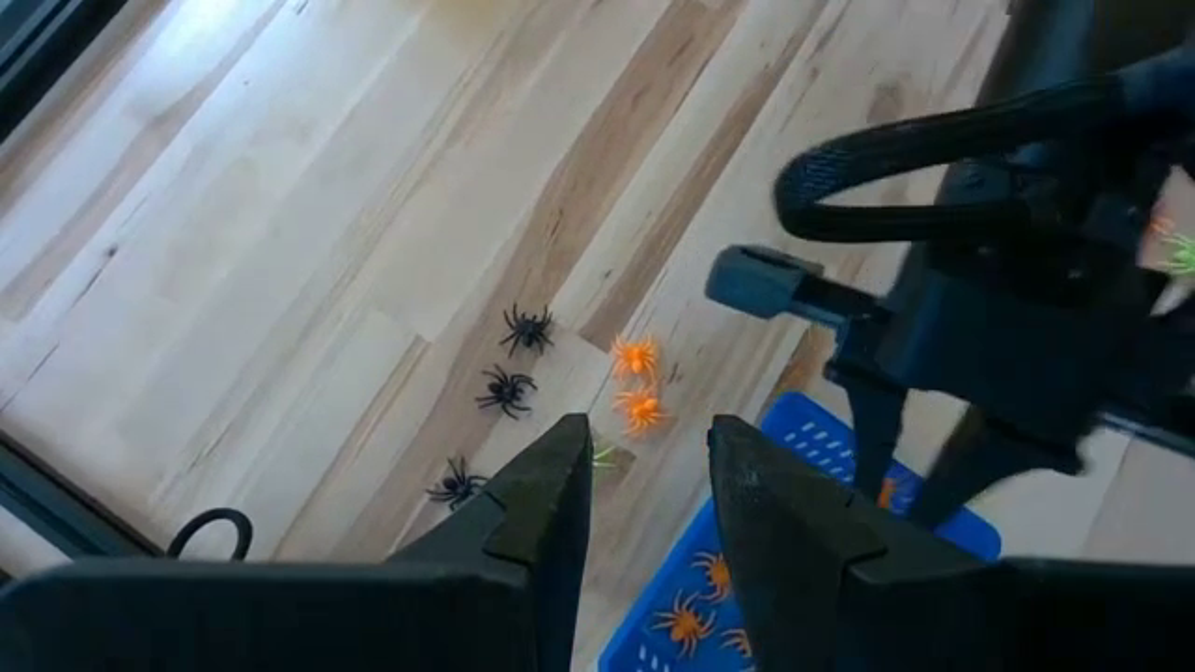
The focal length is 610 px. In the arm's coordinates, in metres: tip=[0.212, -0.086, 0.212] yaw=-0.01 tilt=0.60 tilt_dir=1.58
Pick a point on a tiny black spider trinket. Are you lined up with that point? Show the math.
Tiny black spider trinket: at (529, 325)
Spot straight below the gripper: (627, 481)
Offset right in the image: about -0.055 m
Offset up in the image: about 0.086 m
Image right, in the arm's axes = (cos(yaw), sin(yaw)) = (cos(-0.01), sin(-0.01)) = (1.000, -0.010)
Image up, in the arm's axes = (-sin(yaw), cos(yaw)) = (0.010, 1.000)
Move = offset right * image right + offset up * image up = -0.055 * (1.000, -0.010) + 0.086 * (0.010, 1.000) = (-0.054, 0.087) m
Target = tip + move = (0.212, -0.086) + (-0.054, 0.087) = (0.158, 0.001) m
Distance to move = sqrt((-0.054)^2 + 0.087^2) = 0.102 m
Lined up (within 0.02 m)? 0.102 >= 0.02, so no
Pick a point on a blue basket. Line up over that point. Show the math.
Blue basket: at (803, 428)
Spot straight below the gripper: (627, 481)
Offset right in the image: about 0.081 m
Offset up in the image: about 0.022 m
Image right, in the arm's axes = (cos(yaw), sin(yaw)) = (cos(-0.01), sin(-0.01)) = (1.000, -0.010)
Image up, in the arm's axes = (-sin(yaw), cos(yaw)) = (0.010, 1.000)
Move = offset right * image right + offset up * image up = 0.081 * (1.000, -0.010) + 0.022 * (0.010, 1.000) = (0.081, 0.021) m
Target = tip + move = (0.212, -0.086) + (0.081, 0.021) = (0.293, -0.065) m
Distance to move = sqrt(0.081^2 + 0.021^2) = 0.084 m
Lined up to begin with (within 0.02 m)? 0.084 >= 0.02, so no
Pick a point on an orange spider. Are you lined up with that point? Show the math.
Orange spider: at (691, 631)
Spot straight below the gripper: (627, 481)
Offset right in the image: about 0.032 m
Offset up in the image: about -0.075 m
Image right, in the arm's axes = (cos(yaw), sin(yaw)) = (cos(-0.01), sin(-0.01)) = (1.000, -0.010)
Image up, in the arm's axes = (-sin(yaw), cos(yaw)) = (0.010, 1.000)
Move = offset right * image right + offset up * image up = 0.032 * (1.000, -0.010) + (-0.075) * (0.010, 1.000) = (0.031, -0.075) m
Target = tip + move = (0.212, -0.086) + (0.031, -0.075) = (0.243, -0.161) m
Distance to move = sqrt(0.031^2 + (-0.075)^2) = 0.081 m
Lined up (within 0.02 m)? 0.081 >= 0.02, so no
